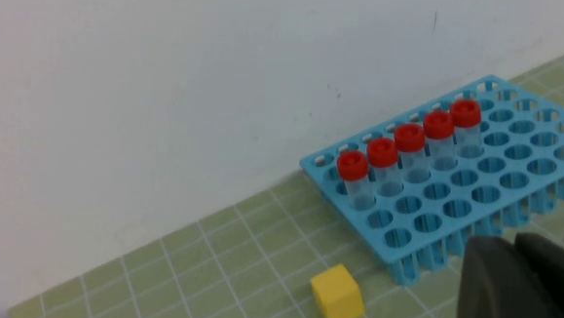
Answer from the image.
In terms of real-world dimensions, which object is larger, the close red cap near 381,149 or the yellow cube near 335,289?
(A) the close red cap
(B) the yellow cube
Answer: (B) the yellow cube
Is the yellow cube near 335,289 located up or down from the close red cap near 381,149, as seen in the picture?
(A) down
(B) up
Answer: (A) down
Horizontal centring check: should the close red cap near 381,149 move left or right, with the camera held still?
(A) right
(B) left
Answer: (B) left
